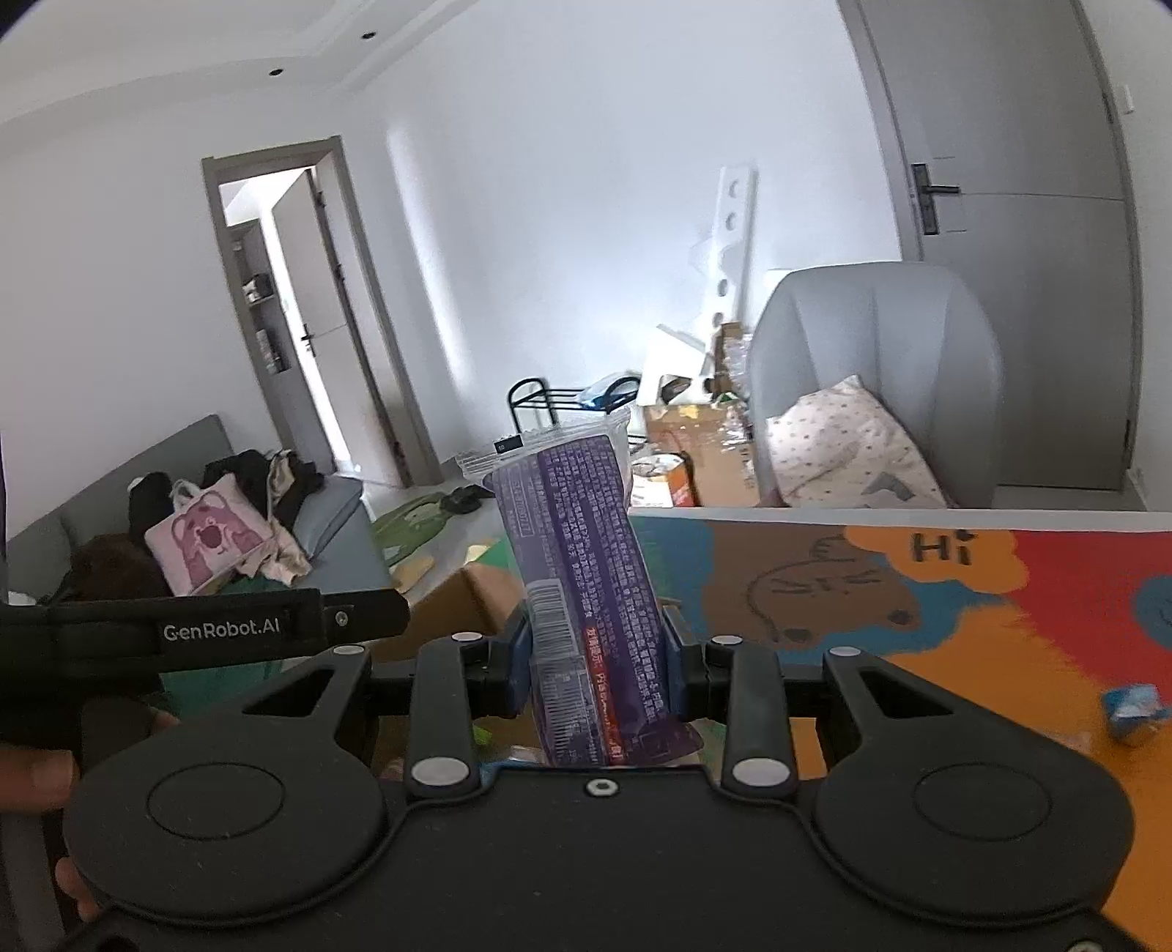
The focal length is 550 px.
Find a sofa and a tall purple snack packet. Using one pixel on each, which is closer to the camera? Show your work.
Sofa: pixel (337, 523), depth ~ 157.2 cm
Tall purple snack packet: pixel (587, 579), depth ~ 12.6 cm
Compare the depths: 12.6 < 157.2
Answer: tall purple snack packet
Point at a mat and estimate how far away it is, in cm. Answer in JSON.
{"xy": [989, 674], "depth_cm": 26.1}
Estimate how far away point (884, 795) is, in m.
0.048
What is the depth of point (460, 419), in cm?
300.2
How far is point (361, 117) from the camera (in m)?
2.333
